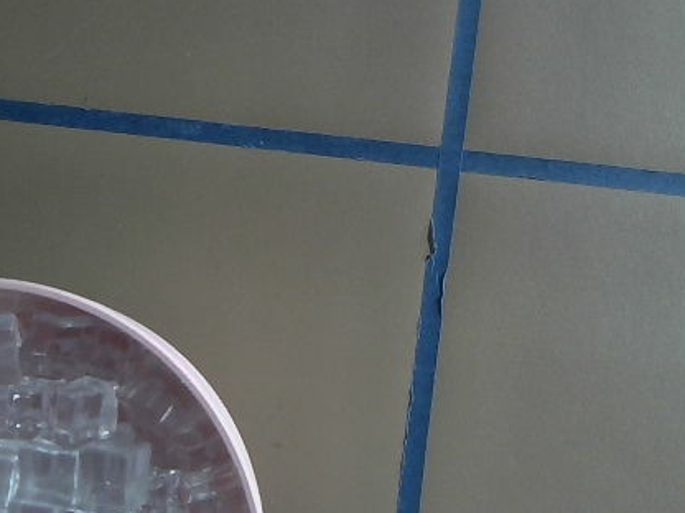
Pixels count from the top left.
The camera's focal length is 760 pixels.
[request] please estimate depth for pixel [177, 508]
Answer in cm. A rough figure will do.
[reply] 30
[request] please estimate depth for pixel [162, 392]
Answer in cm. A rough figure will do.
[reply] 31
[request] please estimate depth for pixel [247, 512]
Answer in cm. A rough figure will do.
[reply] 29
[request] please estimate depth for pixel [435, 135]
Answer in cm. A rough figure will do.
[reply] 35
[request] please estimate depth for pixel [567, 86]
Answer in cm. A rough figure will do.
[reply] 35
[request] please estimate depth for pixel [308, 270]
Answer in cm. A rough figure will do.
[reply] 35
